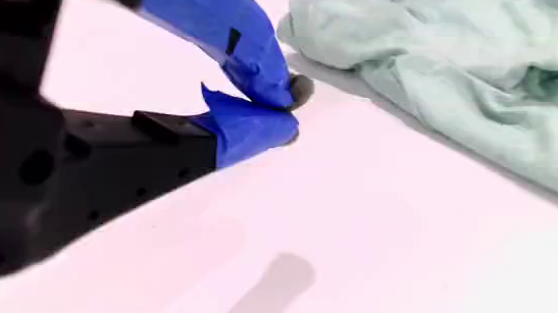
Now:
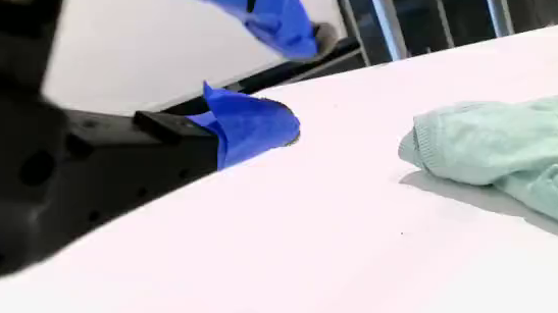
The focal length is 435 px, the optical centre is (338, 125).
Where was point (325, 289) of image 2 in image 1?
[207, 223]
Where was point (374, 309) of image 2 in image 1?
[248, 240]
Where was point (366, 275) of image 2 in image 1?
[244, 212]
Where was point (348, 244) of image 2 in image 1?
[230, 183]
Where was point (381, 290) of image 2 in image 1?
[254, 224]
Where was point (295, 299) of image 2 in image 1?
[179, 231]
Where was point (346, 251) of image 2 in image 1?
[228, 189]
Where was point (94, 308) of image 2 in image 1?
out of view
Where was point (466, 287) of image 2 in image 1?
[321, 223]
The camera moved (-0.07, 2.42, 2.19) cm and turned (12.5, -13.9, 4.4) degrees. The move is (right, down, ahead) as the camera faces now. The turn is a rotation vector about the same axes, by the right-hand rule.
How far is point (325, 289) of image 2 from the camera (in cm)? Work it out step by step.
Same point in image 1: (207, 223)
Lens distortion: too large to triangulate
Estimated depth ≈ 16.3 cm
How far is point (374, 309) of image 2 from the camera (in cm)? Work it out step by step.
Same point in image 1: (248, 240)
Lens distortion: too large to triangulate
Estimated depth ≈ 14.2 cm
